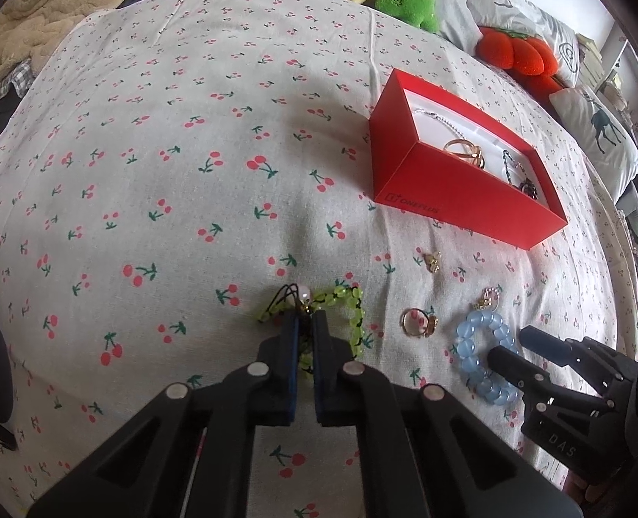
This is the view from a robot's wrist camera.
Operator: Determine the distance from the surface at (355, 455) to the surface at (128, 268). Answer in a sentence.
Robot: The distance from the surface at (355, 455) to the surface at (128, 268) is 5.6 inches.
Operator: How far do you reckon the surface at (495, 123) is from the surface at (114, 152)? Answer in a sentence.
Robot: The segment joining the surface at (495, 123) and the surface at (114, 152) has a length of 12.1 inches.
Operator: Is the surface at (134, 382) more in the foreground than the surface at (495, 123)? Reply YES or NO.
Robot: YES
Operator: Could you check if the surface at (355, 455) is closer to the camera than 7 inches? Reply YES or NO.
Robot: YES
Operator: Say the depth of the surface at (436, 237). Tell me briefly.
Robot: The depth at the surface at (436, 237) is 6.5 inches.
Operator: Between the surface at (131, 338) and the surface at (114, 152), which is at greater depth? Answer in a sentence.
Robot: Between the surface at (131, 338) and the surface at (114, 152), the greater distance from the camera belongs to the surface at (114, 152).
